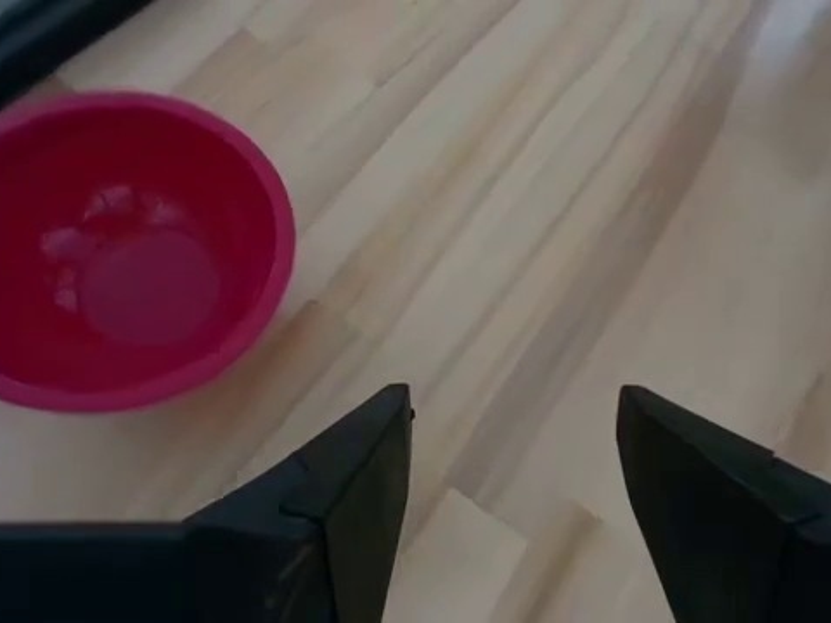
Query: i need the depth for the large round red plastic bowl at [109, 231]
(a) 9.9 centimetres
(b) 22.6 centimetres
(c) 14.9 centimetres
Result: b
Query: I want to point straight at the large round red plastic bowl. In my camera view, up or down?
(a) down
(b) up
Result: b
